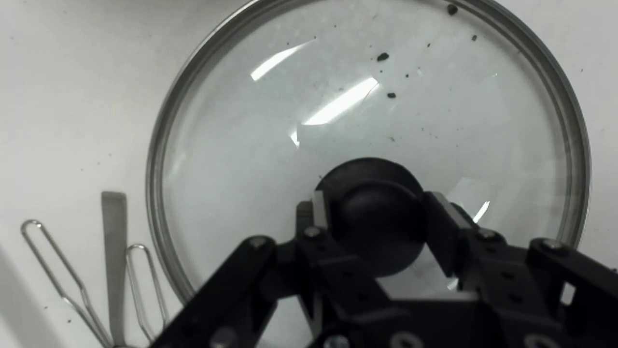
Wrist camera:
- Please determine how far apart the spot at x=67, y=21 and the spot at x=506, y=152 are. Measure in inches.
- The real-world distance between the spot at x=67, y=21 and the spot at x=506, y=152 is approximately 10.8 inches.
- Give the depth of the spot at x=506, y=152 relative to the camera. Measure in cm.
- The spot at x=506, y=152 sits 21.5 centimeters from the camera.
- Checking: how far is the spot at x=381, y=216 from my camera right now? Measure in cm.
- Looking through the camera, the spot at x=381, y=216 is about 15.3 centimeters away.
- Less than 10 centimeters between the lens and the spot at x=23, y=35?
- No.
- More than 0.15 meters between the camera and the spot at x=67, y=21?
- Yes.
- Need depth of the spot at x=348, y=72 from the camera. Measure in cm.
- In this image, the depth of the spot at x=348, y=72 is roughly 21.0 centimeters.
